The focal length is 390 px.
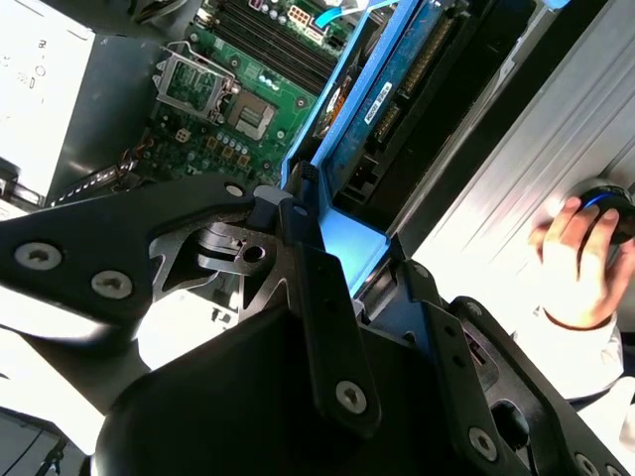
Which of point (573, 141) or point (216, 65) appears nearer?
point (216, 65)

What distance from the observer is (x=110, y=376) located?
0.210ft

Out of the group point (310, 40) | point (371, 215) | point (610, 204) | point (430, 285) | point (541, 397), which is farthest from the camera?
point (610, 204)

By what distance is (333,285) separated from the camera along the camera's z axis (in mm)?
89

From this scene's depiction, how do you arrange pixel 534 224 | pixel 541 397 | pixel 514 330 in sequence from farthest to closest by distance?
pixel 514 330, pixel 534 224, pixel 541 397

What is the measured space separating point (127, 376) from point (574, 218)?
1.507 feet

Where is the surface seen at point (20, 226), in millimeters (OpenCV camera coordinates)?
(-52, -2, 68)

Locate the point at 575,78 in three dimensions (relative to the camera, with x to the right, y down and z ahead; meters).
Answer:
(0.264, -0.160, 0.394)

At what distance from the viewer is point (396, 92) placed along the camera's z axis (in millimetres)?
142

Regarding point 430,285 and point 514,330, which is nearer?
point 430,285

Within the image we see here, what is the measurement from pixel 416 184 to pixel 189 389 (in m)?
0.114

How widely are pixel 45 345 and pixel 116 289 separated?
0.54 inches

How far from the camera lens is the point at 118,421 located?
53 millimetres

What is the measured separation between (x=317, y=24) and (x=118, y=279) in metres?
0.341

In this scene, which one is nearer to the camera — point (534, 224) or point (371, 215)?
point (371, 215)

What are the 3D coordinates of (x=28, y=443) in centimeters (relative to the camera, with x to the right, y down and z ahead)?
(-100.0, 72.3, 135.3)

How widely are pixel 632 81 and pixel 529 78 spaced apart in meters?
0.253

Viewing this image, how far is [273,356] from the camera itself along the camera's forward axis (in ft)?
0.239

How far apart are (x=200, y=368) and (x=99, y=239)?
0.032m

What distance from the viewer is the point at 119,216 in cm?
8.1

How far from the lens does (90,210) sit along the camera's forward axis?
79 millimetres

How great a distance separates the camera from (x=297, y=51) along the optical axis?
0.373m

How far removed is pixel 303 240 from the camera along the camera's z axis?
0.345 ft
